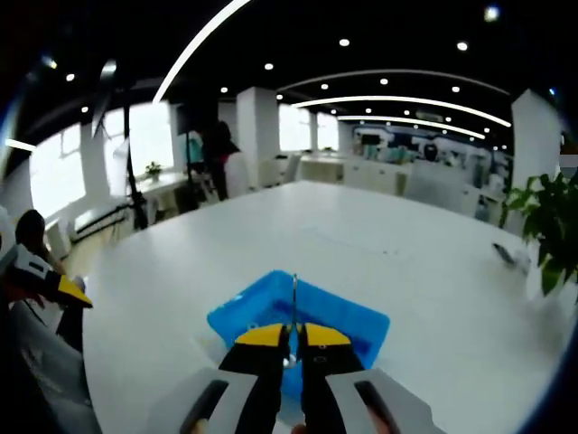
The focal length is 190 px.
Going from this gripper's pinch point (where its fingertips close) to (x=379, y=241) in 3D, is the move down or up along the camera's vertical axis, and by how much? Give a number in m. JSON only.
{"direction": "up", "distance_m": 0.033}

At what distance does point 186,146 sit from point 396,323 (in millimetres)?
1921

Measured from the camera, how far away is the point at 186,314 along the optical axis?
0.806ft

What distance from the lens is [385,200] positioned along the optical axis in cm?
77.2

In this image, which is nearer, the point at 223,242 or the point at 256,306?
the point at 256,306

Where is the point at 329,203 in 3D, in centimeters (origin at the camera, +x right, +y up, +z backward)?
(14.5, 10.3, -72.8)

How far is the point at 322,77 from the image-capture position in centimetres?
295.5

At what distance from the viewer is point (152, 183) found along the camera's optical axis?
6.483 ft

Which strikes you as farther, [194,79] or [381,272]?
[194,79]

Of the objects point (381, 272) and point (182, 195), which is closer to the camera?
point (381, 272)

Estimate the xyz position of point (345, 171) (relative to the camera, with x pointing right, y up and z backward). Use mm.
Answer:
(773, 849, -2593)

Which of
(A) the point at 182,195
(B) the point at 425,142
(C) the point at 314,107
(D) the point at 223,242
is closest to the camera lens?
(D) the point at 223,242

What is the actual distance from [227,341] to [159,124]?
4520 millimetres

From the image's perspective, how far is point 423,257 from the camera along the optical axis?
36.5cm

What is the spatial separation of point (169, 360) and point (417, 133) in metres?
5.845

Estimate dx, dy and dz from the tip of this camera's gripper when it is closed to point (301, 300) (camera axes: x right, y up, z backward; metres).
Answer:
(0.009, -0.034, -0.123)

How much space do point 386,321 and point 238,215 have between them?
22.06 inches

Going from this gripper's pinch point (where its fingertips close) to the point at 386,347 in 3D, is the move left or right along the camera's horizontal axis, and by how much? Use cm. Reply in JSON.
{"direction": "right", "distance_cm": 11.7}

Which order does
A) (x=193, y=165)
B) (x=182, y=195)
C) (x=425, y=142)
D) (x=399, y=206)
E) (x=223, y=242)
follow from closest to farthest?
(x=223, y=242), (x=399, y=206), (x=193, y=165), (x=182, y=195), (x=425, y=142)

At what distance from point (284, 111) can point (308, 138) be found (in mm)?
1214

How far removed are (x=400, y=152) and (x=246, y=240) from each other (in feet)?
16.943

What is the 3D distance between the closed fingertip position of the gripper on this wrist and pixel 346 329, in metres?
0.125

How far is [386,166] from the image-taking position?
2226mm

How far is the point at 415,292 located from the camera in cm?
27.2

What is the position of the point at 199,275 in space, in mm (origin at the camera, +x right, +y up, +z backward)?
(-181, -88, -337)

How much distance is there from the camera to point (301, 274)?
34.4 centimetres

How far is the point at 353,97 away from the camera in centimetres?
366.2
